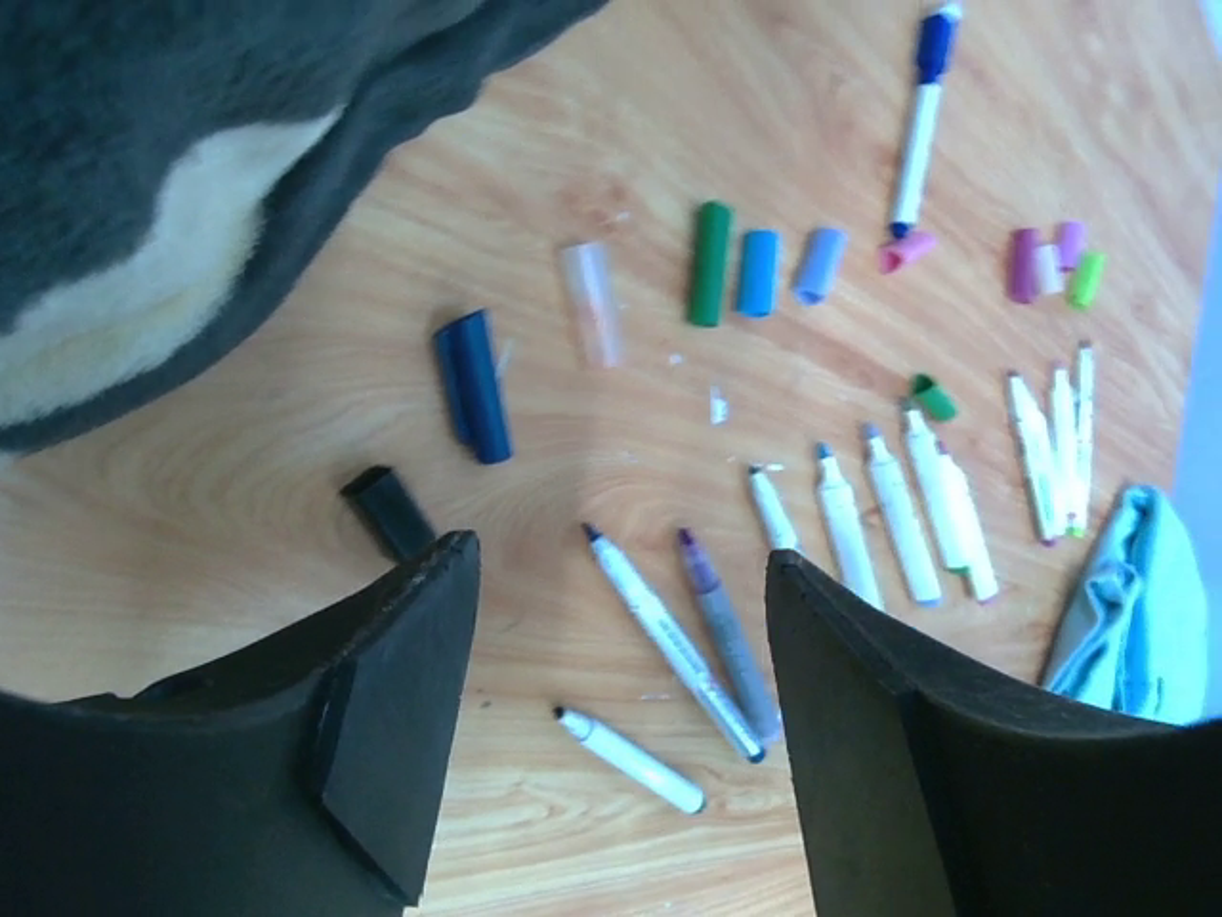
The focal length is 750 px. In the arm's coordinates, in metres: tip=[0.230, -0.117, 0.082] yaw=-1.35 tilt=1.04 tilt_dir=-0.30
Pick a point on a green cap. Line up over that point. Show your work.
Green cap: at (927, 392)
Spot straight below the gripper: (442, 521)
Offset right in the picture ≈ 0.251 m
Offset up in the picture ≈ 0.051 m
Picture right, in the arm's axes = (cos(yaw), sin(yaw)) = (cos(-1.35), sin(-1.35)) = (0.219, -0.976)
Picture up, in the arm's axes = (-sin(yaw), cos(yaw)) = (0.976, 0.219)
Move = offset right × picture right + offset up × picture up = 0.251 × (0.219, -0.976) + 0.051 × (0.976, 0.219) = (0.105, -0.234) m
Goal = tip + move = (0.230, -0.117) + (0.105, -0.234) = (0.335, -0.351) m
Length of the move = √(0.105² + (-0.234)²) = 0.256 m
Lined up before moving (within 0.02 m)? 0.256 ≥ 0.02, so no
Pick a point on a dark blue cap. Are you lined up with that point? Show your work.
Dark blue cap: at (464, 342)
Spot straight below the gripper: (442, 521)
Offset right in the picture ≈ 0.001 m
Offset up in the picture ≈ 0.049 m
Picture right, in the arm's axes = (cos(yaw), sin(yaw)) = (cos(-1.35), sin(-1.35)) = (0.219, -0.976)
Picture up, in the arm's axes = (-sin(yaw), cos(yaw)) = (0.976, 0.219)
Move = offset right × picture right + offset up × picture up = 0.001 × (0.219, -0.976) + 0.049 × (0.976, 0.219) = (0.048, 0.010) m
Goal = tip + move = (0.230, -0.117) + (0.048, 0.010) = (0.278, -0.107) m
Length of the move = √(0.048² + 0.010²) = 0.049 m
Lined up (within 0.02 m)? 0.049 ≥ 0.02, so no
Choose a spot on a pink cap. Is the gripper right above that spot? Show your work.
Pink cap: at (919, 243)
Spot straight below the gripper: (442, 521)
Offset right in the picture ≈ 0.232 m
Offset up in the picture ≈ 0.119 m
Picture right, in the arm's axes = (cos(yaw), sin(yaw)) = (cos(-1.35), sin(-1.35)) = (0.219, -0.976)
Picture up, in the arm's axes = (-sin(yaw), cos(yaw)) = (0.976, 0.219)
Move = offset right × picture right + offset up × picture up = 0.232 × (0.219, -0.976) + 0.119 × (0.976, 0.219) = (0.167, -0.200) m
Goal = tip + move = (0.230, -0.117) + (0.167, -0.200) = (0.397, -0.317) m
Length of the move = √(0.167² + (-0.200)²) = 0.261 m
Lined up (within 0.02 m)? 0.261 ≥ 0.02, so no
